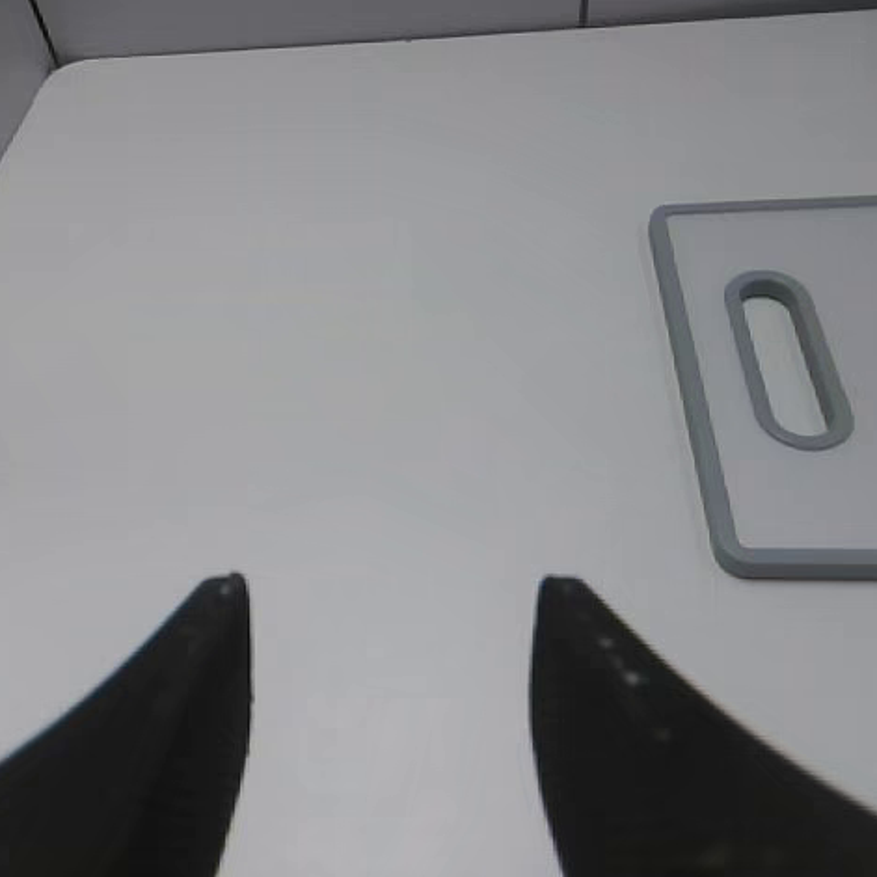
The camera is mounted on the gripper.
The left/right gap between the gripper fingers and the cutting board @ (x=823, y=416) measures 193 millimetres right.
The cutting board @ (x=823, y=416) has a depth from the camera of 398 millimetres.
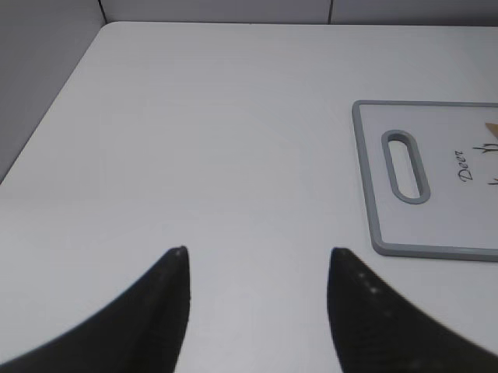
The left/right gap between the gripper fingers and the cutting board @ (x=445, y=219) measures 189 millimetres right.
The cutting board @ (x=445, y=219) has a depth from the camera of 380 millimetres.
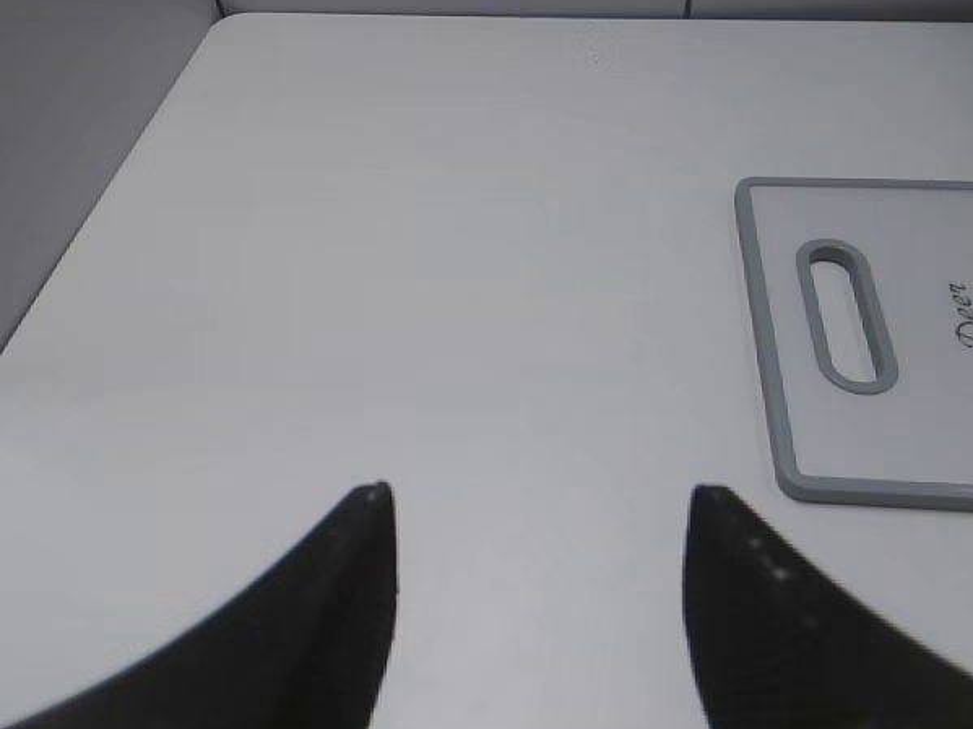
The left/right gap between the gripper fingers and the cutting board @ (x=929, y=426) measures 189 millimetres right.
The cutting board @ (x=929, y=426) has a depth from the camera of 381 millimetres.
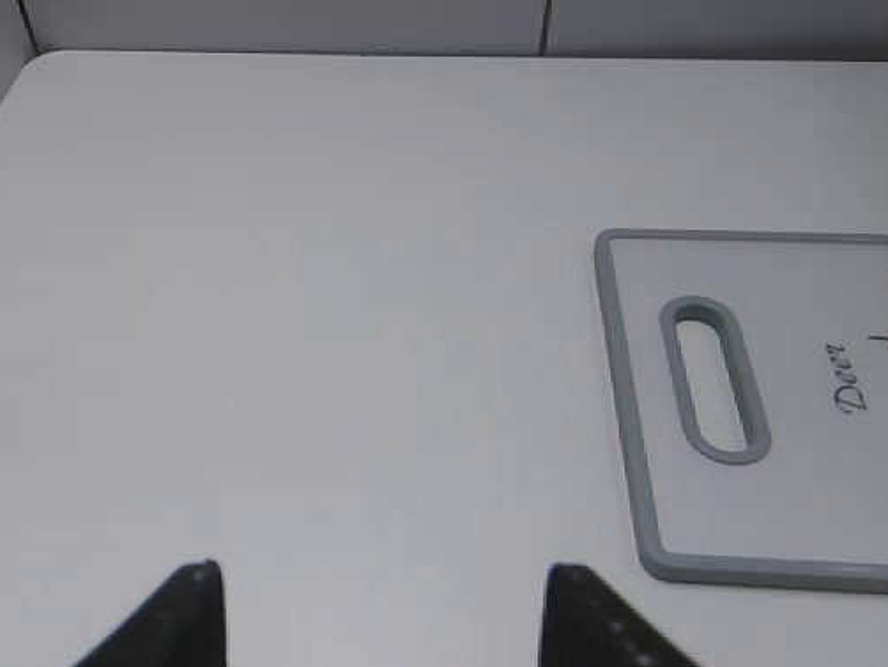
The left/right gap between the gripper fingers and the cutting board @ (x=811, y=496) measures 192 millimetres right.
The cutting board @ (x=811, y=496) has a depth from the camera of 383 millimetres.
